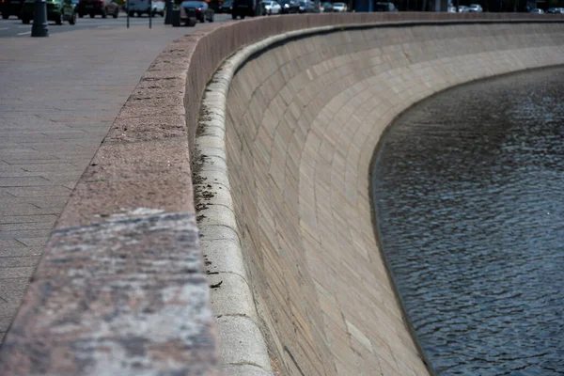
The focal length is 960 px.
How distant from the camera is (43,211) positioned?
5477 millimetres

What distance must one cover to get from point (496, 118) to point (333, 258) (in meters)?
16.6

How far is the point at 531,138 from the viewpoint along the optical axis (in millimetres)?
23094

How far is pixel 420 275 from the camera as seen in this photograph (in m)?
11.7

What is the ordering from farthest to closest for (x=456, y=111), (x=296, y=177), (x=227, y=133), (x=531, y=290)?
(x=456, y=111), (x=296, y=177), (x=531, y=290), (x=227, y=133)

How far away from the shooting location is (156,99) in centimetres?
564

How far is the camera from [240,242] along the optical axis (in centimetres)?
530

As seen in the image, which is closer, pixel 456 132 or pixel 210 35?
pixel 210 35

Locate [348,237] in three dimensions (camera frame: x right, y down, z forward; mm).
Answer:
(870, 648, 12562)

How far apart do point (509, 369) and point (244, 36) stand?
882cm

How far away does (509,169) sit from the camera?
19.0 m

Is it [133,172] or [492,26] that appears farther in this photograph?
[492,26]

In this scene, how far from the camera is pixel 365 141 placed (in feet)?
68.5

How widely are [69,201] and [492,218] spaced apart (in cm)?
1289

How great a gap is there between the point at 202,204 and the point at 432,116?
71.6ft

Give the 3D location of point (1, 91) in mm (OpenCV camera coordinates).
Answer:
(-3285, -1128, 11203)

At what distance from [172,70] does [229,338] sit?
402cm

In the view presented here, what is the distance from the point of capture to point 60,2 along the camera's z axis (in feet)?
121

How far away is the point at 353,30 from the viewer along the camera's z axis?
1129 inches

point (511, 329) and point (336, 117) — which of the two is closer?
point (511, 329)

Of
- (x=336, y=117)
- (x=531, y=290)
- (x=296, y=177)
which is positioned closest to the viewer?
(x=531, y=290)

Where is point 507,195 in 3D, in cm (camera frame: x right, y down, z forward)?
(389, 14, 1652)

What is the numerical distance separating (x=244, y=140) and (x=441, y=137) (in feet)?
42.1
